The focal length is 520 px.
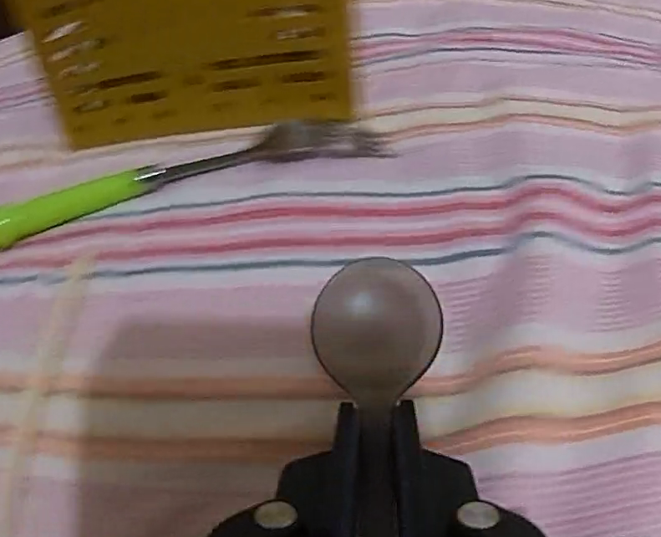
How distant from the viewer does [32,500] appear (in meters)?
0.114

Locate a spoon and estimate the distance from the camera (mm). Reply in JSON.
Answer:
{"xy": [376, 319], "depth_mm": 131}

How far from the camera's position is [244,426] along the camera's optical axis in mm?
126

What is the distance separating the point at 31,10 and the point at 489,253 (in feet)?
0.678

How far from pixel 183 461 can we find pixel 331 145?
130mm

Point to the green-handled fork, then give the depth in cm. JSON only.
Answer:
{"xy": [71, 210], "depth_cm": 18.1}

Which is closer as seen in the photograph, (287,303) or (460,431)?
(460,431)

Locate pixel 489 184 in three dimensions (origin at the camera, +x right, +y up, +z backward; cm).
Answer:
(5.6, 3.0, -17.5)

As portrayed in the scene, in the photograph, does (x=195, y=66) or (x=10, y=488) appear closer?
(x=10, y=488)

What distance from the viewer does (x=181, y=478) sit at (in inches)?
4.62

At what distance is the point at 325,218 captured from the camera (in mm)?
171

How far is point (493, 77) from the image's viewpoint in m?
0.225

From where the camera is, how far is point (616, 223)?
0.516 ft

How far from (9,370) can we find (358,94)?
6.68 inches

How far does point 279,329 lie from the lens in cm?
14.5

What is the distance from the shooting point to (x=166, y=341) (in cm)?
14.5

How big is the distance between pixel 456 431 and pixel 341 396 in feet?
0.100

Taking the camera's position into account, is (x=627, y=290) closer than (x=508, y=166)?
Yes

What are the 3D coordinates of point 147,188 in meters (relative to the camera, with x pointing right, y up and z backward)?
(-0.070, 0.030, -0.187)
